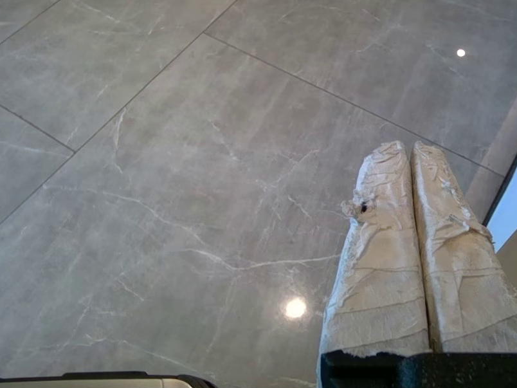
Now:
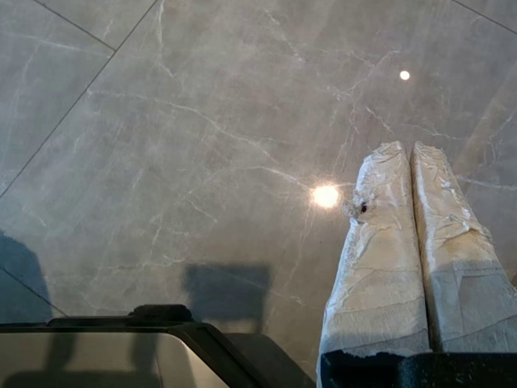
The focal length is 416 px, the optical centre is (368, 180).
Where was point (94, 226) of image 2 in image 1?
[24, 308]
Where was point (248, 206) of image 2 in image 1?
[174, 285]
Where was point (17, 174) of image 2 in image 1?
out of view
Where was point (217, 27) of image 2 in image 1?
[166, 133]
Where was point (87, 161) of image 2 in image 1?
[30, 247]
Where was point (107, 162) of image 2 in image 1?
[49, 248]
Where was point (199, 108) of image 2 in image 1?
[141, 199]
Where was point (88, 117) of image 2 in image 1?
[39, 208]
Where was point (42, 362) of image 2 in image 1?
out of view
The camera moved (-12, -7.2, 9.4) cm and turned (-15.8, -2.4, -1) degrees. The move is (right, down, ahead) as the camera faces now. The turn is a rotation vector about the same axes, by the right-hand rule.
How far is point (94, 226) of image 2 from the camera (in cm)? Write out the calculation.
Same point in image 1: (24, 308)
Lens distortion: small
Corrected for the turn = (24, 308) rotated by (15.8, 2.4, 1) degrees = (65, 182)
Parallax in y = 182 − 226 = -44 px
Pixels from centre = 182 − 180 = 2 px
Depth = (focal length × move down − pixels from centre × move ahead) / parallax = (416 × (-7.2) − 2 × 9.4) / (-44) = (-2995.2 − 18.8) / (-44) = -3014 / (-44) = 68.5 cm
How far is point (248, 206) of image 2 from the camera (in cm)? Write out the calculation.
Same point in image 1: (174, 285)
Lens distortion: small
Corrected for the turn = (174, 285) rotated by (15.8, 2.4, 1) degrees = (199, 164)
Parallax in x = 199 − 248 = -49 px
Pixels from centre = 199 − 368 = -169 px
Depth = (focal length × move right − pixels from centre × move ahead) / parallax = (416 × (-12) − (-169) × 9.4) / (-49) = (-4992 − (-1588.6)) / (-49) = -3403.4 / (-49) = 69.5 cm
